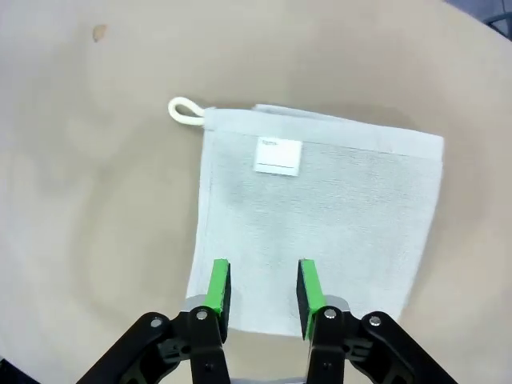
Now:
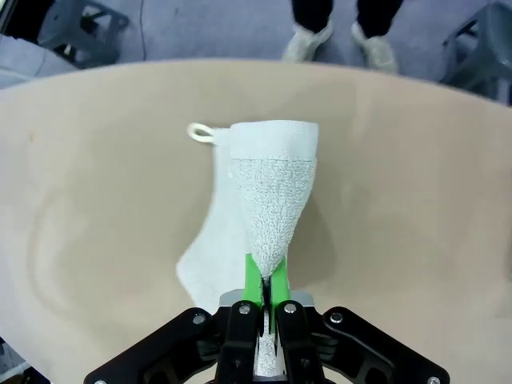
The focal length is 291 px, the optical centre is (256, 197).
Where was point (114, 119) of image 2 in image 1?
[323, 18]
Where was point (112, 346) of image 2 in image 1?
[266, 362]
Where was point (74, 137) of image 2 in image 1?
[225, 30]
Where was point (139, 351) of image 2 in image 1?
on the gripper
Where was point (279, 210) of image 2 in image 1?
moved
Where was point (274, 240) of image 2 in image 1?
moved
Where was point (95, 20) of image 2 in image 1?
out of view
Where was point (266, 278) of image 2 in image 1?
moved
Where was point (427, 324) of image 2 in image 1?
out of view
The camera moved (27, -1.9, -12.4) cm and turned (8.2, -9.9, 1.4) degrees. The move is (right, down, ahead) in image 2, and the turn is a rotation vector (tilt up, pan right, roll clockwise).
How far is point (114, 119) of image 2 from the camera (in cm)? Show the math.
Match in image 1: (323, 18)
Lens distortion: too large to triangulate
Estimated depth ≈ 33.3 cm
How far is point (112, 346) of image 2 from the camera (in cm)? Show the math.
Match in image 1: (266, 362)
Lens distortion: too large to triangulate
Estimated depth ≈ 35.2 cm
